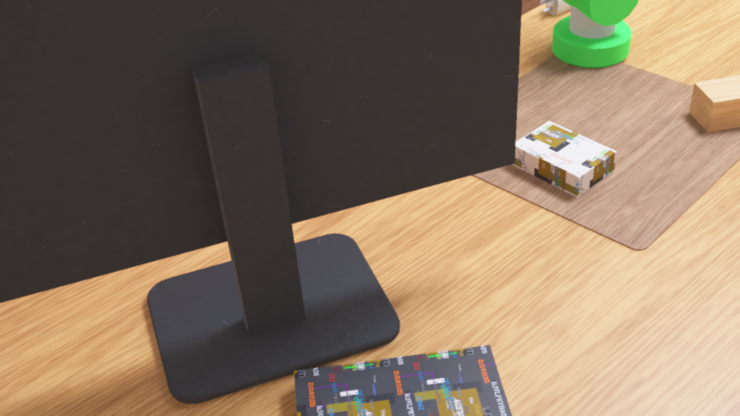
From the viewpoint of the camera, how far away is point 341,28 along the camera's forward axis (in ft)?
2.38

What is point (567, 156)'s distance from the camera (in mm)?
1007

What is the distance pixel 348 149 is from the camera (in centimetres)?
79.5

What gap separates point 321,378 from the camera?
779 millimetres

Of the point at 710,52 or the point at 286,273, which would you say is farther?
the point at 710,52

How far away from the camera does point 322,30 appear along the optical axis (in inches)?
28.36

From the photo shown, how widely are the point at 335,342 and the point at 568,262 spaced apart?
25.5 cm

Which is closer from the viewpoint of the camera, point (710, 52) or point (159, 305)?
point (159, 305)

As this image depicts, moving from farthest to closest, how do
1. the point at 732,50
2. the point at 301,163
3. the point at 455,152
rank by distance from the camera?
the point at 732,50 > the point at 455,152 > the point at 301,163

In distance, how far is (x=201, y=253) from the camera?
0.96m

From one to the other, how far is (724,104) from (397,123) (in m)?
0.47

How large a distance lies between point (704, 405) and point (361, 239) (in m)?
0.38

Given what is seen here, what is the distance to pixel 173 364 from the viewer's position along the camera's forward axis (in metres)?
0.82

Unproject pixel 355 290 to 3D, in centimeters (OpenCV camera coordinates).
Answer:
(-1.4, 8.0, 88.4)

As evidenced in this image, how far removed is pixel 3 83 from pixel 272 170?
21.5 cm

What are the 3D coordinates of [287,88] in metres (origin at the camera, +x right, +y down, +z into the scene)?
(-0.067, -0.098, 0.739)

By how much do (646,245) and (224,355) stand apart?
437mm

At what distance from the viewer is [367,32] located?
28.97 inches

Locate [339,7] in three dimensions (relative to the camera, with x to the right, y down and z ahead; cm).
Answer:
(-2.4, -15.8, 71.5)

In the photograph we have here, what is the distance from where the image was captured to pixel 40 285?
30.03 inches

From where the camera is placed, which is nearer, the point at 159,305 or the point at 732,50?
the point at 159,305

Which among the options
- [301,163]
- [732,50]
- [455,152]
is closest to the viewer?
[301,163]

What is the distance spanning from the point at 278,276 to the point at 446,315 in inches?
6.61
